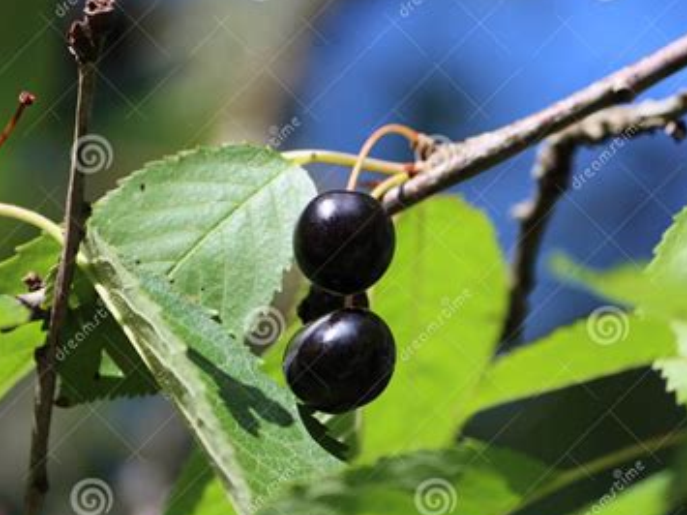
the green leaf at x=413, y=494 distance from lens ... 29.6 centimetres.
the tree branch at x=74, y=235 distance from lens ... 32.1 centimetres.
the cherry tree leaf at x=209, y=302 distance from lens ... 36.4 centimetres.
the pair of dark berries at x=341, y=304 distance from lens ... 37.8 centimetres.
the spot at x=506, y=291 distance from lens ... 45.1 centimetres.
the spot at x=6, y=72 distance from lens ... 45.4 centimetres.
